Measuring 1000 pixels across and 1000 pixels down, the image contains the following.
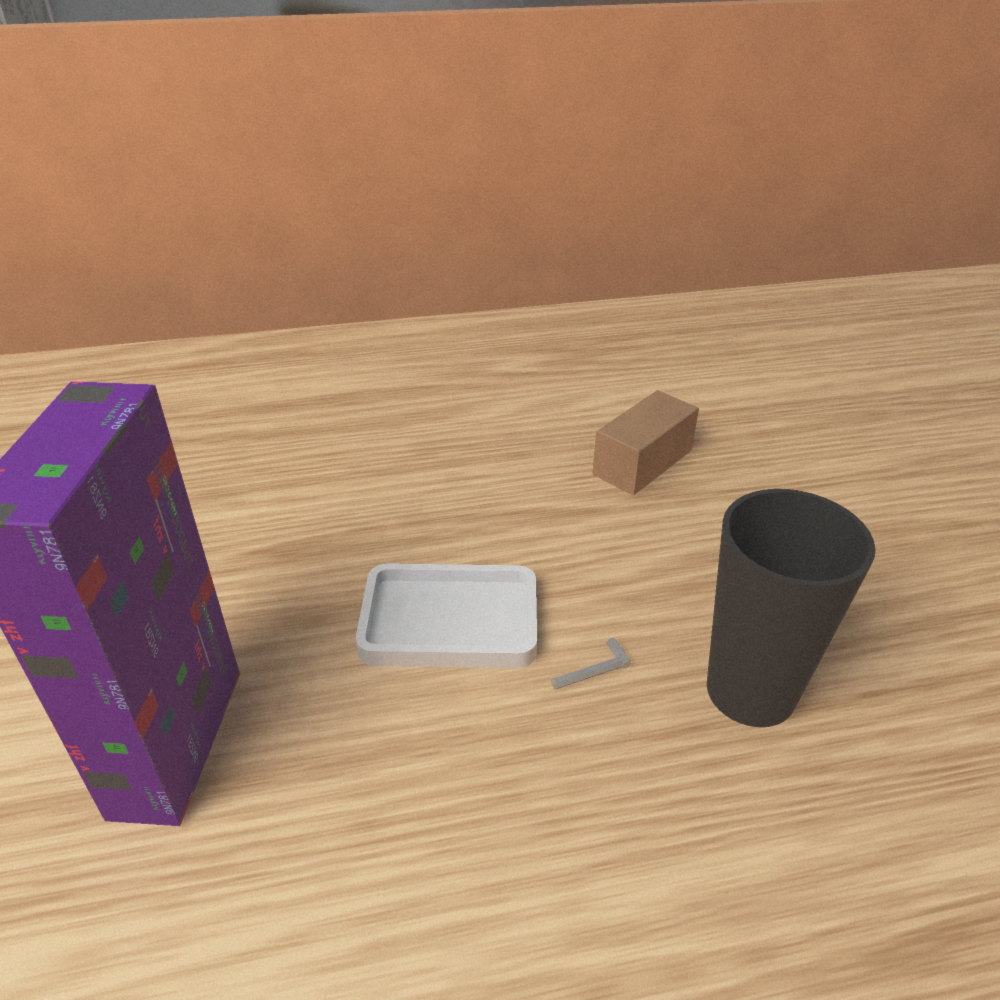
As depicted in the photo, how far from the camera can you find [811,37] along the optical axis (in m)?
0.83

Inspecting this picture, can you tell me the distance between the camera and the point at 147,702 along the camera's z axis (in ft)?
1.17

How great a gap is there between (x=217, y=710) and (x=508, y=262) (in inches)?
24.38

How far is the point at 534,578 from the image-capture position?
1.669 feet

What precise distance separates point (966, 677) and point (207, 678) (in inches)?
16.05

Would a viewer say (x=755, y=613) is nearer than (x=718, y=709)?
Yes

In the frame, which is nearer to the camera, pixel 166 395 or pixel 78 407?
pixel 78 407

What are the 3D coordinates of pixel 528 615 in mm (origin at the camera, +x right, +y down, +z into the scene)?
(16, 67, 485)

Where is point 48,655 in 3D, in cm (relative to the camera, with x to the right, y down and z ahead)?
(-17.3, 6.0, 32.1)

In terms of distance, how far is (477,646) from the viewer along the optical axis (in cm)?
46.6

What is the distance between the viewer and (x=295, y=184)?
0.81 meters

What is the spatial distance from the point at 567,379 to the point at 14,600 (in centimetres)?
49.4

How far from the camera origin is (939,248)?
1012 mm

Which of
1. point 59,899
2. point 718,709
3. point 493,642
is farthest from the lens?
point 493,642

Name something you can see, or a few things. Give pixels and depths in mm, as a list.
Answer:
- tray (448, 616): 497 mm
- box (644, 441): 575 mm

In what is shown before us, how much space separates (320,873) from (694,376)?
0.50 m

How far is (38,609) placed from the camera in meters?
0.30

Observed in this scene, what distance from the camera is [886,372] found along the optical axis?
2.385 feet
